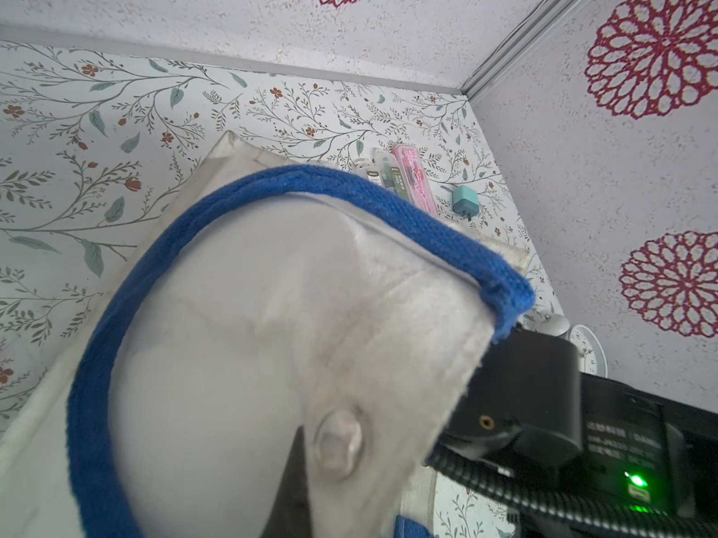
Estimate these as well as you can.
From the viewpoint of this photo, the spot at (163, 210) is 31.8 centimetres away.
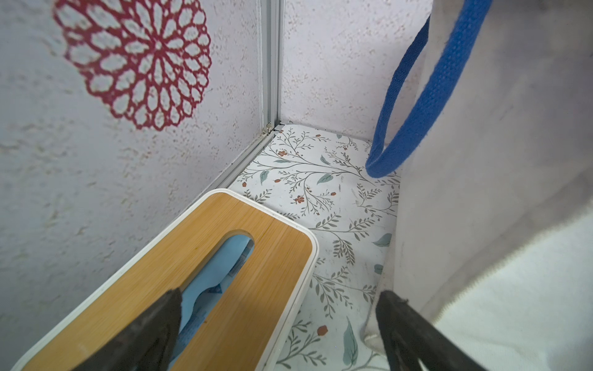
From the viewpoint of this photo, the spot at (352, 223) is 26.0 centimetres away.
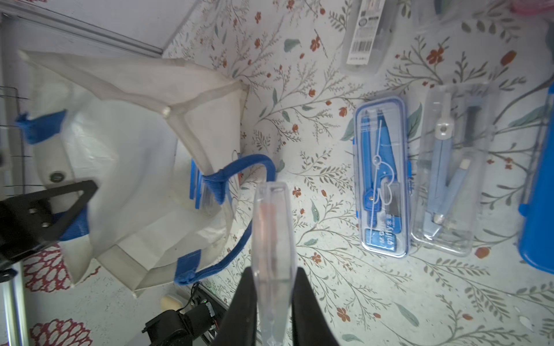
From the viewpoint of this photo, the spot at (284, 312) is 8.1 centimetres away.
